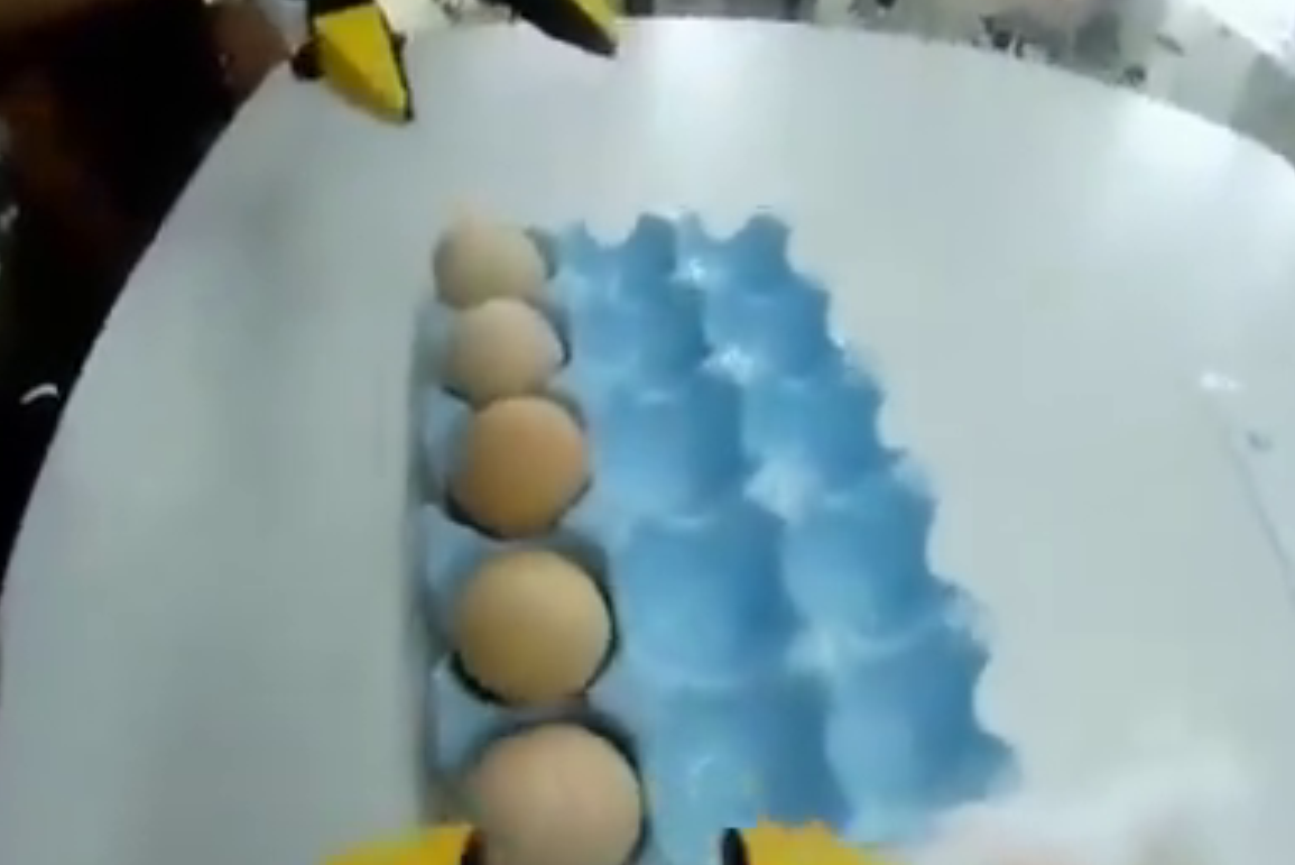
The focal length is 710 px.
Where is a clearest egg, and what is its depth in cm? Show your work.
Pixel: (516, 479)
Edge pixels: (455, 467), (586, 467)
Span in pixels = 586 - 455 = 131 px
Physical span ≈ 3.5 cm
Depth = focal length × physical span / span in pixels = 710 × 3.5 / 131 = 19.0 cm
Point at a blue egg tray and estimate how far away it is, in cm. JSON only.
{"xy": [792, 664], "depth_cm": 16.6}
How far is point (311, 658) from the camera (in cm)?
20.2
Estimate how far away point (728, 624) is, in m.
0.182
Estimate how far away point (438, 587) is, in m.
0.181
